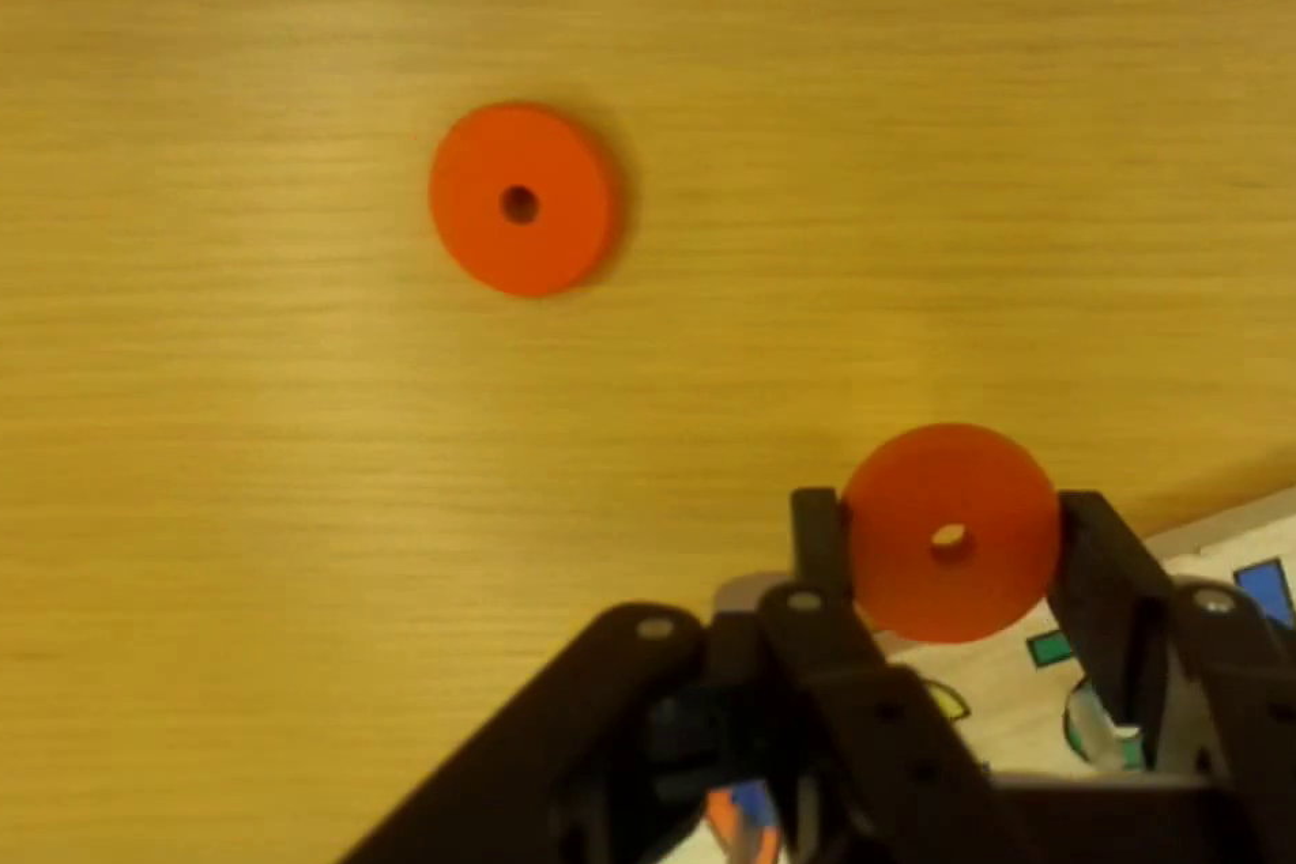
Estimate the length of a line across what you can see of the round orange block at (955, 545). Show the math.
Actual size ≈ 3.6 cm
Edge pixels: (941, 423), (967, 642)
Size in the image = √((967 − 941)² + (642 − 423)²) = 221 px
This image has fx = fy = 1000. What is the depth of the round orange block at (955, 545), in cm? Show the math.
Distance = focal length × actual size / size in the image = 1000 × 3.6 / 221 = 16.3 cm
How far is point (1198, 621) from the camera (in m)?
0.122
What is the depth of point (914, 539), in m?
0.160
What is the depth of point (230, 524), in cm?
22.9
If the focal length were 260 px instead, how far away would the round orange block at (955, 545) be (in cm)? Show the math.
Distance = focal length × actual size / size in the image = 260 × 3.6 / 221 = 4.2 cm
